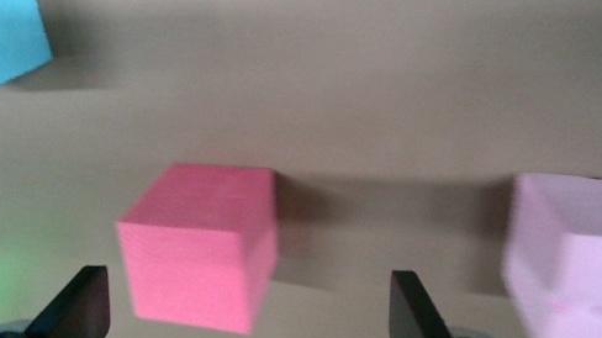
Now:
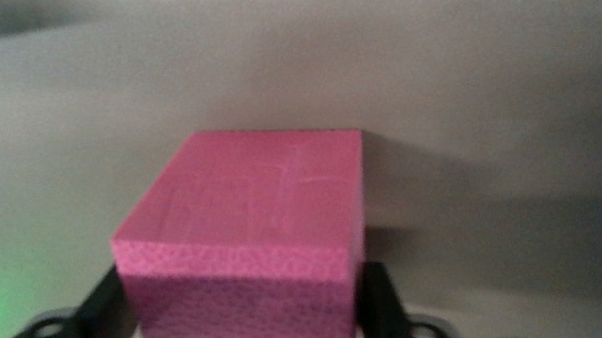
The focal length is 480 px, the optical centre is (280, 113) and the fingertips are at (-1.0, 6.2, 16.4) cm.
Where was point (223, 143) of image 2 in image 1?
[188, 171]
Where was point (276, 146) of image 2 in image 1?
[218, 175]
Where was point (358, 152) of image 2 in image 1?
[267, 182]
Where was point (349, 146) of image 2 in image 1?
[261, 178]
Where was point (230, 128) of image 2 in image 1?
[193, 163]
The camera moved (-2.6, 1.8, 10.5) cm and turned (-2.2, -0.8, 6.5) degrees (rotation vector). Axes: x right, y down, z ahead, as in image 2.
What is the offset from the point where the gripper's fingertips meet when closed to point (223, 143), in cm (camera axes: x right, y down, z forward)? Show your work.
In image 1: (188, 171)
Lens distortion: small, but there's too little parallax to triangulate reliably
Depth ≈ 15.8 cm
Right of the camera = (x - centre x) × depth / focal length = (223 - 280) × 15.8 / 480 = -1.9 cm
Down from the camera = (y - centre y) × depth / focal length = (143 - 113) × 15.8 / 480 = 1.0 cm
From the fingertips = (right, down, depth) - fingertips = (-1.9, 1.0, 15.8) - (-1.0, 6.2, 16.4) = (-0.9, -5.2, -0.6) cm
Would the fingertips close on that exact spot? no
